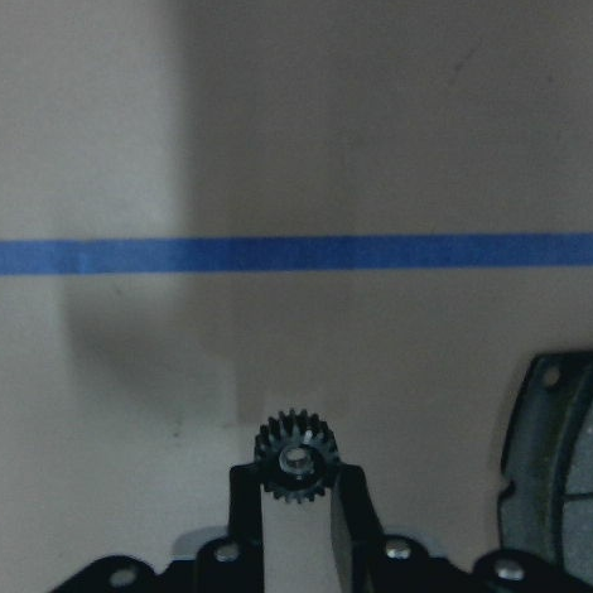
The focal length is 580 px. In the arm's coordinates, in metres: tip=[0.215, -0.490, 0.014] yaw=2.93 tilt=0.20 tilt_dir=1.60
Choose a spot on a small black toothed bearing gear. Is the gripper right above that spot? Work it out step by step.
Small black toothed bearing gear: pixel (298, 461)
Where the gripper would land: (288, 469)
Offset right in the image ~ 0.000 m
Offset up in the image ~ 0.015 m
Image right, in the arm's axes = (cos(yaw), sin(yaw)) = (cos(2.93), sin(2.93)) = (-0.978, 0.210)
Image up, in the arm's axes = (-sin(yaw), cos(yaw)) = (-0.210, -0.978)
Move = offset right * image right + offset up * image up = 0.000 * (-0.978, 0.210) + 0.015 * (-0.210, -0.978) = (-0.003, -0.015) m
New position = tip + move = (0.215, -0.490) + (-0.003, -0.015) = (0.212, -0.505) m
Distance to move = sqrt((-0.003)**2 + (-0.015)**2) = 0.015 m
Lined up (within 0.02 m)? 0.015 < 0.02, so yes
